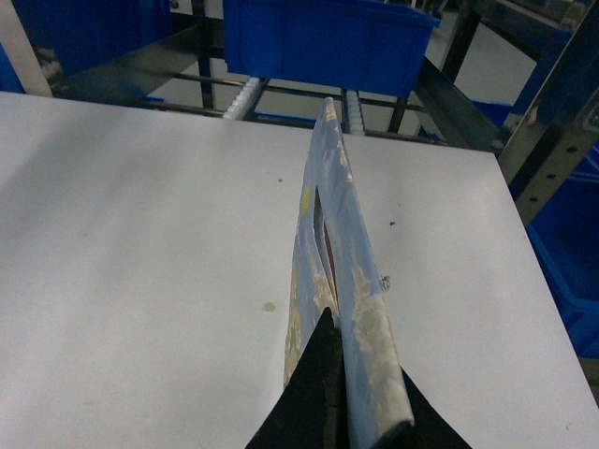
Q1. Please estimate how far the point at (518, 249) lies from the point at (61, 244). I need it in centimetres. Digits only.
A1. 43.6

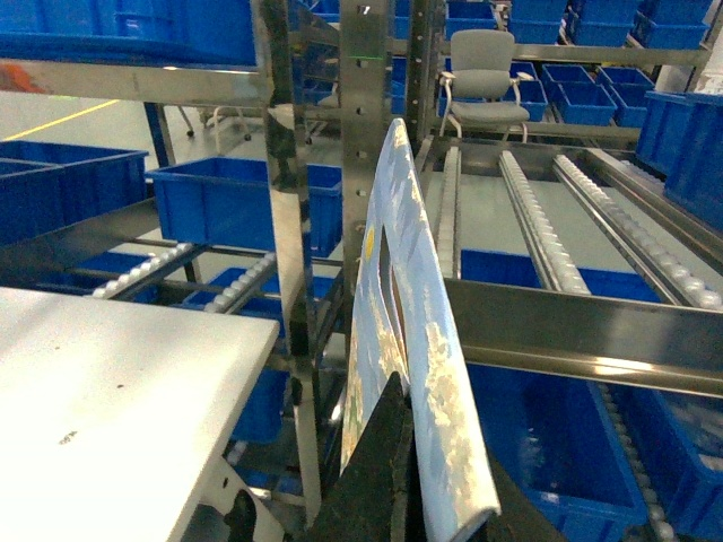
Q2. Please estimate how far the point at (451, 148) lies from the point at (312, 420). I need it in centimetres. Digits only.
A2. 79.4

